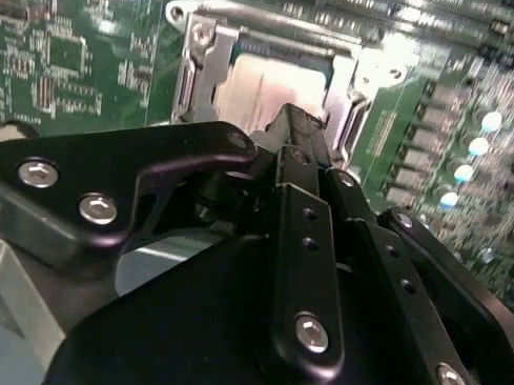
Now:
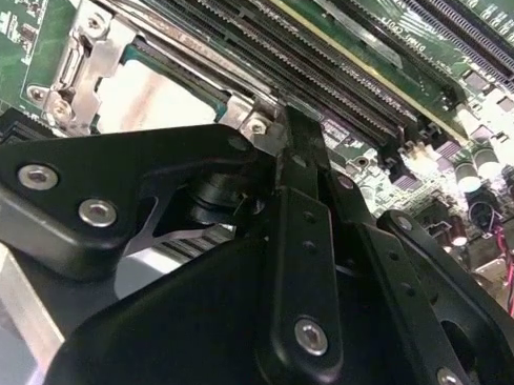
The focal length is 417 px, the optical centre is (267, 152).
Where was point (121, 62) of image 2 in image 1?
[231, 63]
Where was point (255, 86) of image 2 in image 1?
[351, 41]
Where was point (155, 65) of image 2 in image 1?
[261, 54]
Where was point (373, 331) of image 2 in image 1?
on the gripper
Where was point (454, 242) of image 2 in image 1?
out of view
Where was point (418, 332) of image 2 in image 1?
on the gripper
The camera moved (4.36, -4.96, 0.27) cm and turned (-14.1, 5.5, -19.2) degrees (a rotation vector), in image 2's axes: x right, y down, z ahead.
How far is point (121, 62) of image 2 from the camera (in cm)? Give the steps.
Match in image 1: (231, 63)
Lens distortion: small
With the camera's turn undone = (231, 63) rotated by (14.1, -5.5, 19.2) degrees = (239, -67)
Shift in y = -67 - 62 = -129 px
Pixels from centre = -67 - 152 = -219 px
Depth = (focal length * move down - pixels from centre * move ahead) / shift = (417 * (-4.96) - (-219) * 0.27) / (-129) = (-2068.32 - (-59.13)) / (-129) = -2009.19 / (-129) = 15.6 cm
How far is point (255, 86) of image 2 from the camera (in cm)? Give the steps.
Match in image 1: (351, 41)
Lens distortion: small
With the camera's turn undone = (351, 41) rotated by (14.1, -5.5, 19.2) degrees = (368, -42)
Shift in y = -42 - 86 = -128 px
Pixels from centre = -42 - 152 = -194 px
Depth = (focal length * move down - pixels from centre * move ahead) / shift = (417 * (-4.96) - (-194) * 0.27) / (-128) = (-2068.32 - (-52.38)) / (-128) = -2015.94 / (-128) = 15.7 cm
